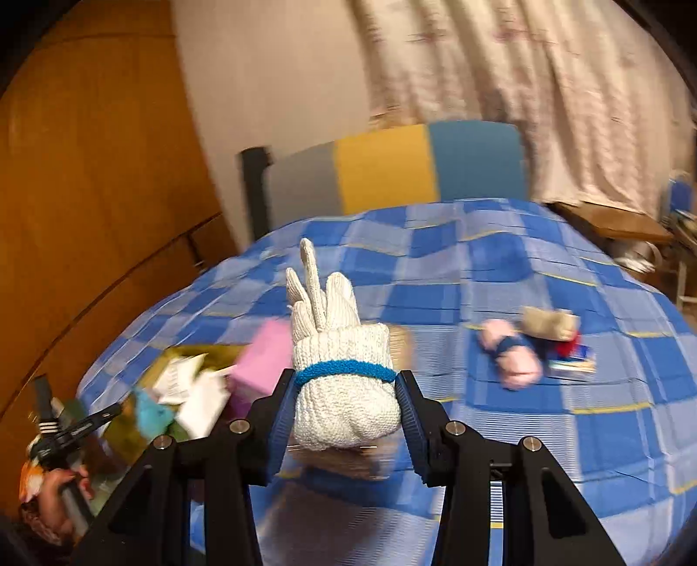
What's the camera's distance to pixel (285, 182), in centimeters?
108.4cm

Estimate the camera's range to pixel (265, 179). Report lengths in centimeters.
112.1cm

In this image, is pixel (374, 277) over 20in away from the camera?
yep

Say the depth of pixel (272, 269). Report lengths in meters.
0.775m

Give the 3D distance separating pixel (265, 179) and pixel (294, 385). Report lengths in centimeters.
124.5cm

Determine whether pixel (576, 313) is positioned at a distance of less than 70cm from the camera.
yep

